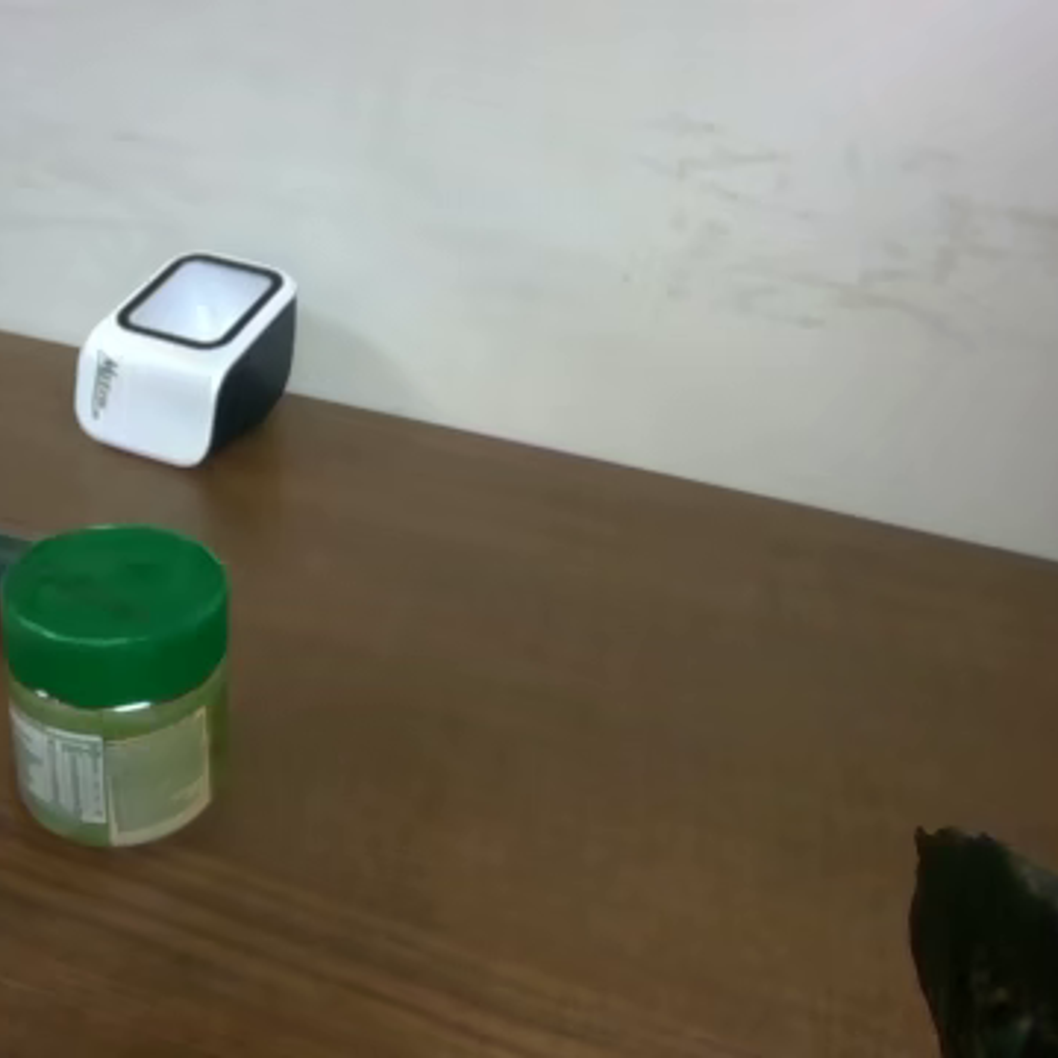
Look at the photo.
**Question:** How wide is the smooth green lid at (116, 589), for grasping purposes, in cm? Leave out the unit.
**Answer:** 6.1

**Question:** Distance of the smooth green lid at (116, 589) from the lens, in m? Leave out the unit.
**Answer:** 0.281

